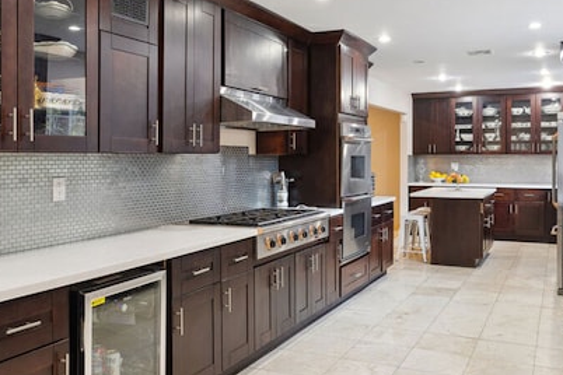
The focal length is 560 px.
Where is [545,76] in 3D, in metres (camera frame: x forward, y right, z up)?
(7.65, 3.73, 1.57)

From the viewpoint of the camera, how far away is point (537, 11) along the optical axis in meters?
4.19

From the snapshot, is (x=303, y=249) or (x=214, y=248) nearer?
(x=214, y=248)

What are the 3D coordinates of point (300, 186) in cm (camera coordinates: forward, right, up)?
(513, 18, 1)

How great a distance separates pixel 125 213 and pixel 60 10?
129 cm

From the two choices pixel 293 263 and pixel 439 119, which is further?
pixel 439 119

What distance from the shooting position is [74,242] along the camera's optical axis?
3.07 meters

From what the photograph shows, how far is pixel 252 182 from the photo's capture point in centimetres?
485

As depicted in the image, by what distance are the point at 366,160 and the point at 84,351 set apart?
3.73m

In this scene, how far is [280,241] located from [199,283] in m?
0.91

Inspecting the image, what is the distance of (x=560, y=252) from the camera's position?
5317mm

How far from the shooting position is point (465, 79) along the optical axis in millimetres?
8011

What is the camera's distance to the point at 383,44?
5481 mm

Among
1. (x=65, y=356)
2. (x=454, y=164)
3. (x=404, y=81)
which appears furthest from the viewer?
(x=454, y=164)

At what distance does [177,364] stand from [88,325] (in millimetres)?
729

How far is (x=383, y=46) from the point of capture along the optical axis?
5.64 m

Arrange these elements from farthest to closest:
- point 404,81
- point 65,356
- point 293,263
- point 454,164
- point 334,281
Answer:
point 454,164 → point 404,81 → point 334,281 → point 293,263 → point 65,356

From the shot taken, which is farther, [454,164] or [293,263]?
[454,164]

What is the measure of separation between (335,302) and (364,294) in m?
0.64

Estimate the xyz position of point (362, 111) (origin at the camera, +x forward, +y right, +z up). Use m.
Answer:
(5.49, 0.81, 0.76)

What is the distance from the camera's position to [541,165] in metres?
9.27

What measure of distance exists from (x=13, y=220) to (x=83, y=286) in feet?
2.14

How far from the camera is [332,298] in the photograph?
15.8 ft
